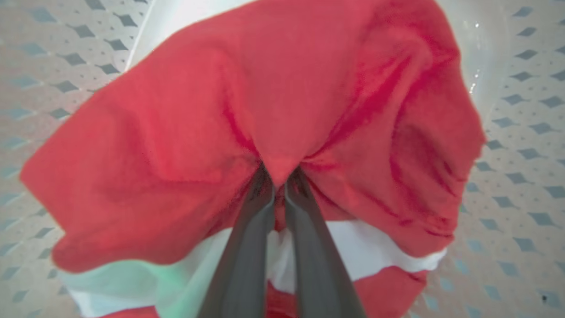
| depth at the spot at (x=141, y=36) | 12.1 centimetres. |
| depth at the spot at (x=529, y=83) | 8.8 centimetres. |
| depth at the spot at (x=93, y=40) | 10.3 centimetres. |
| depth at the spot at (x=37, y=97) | 9.3 centimetres. |
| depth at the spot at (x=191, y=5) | 12.3 centimetres. |
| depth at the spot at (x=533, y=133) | 8.4 centimetres. |
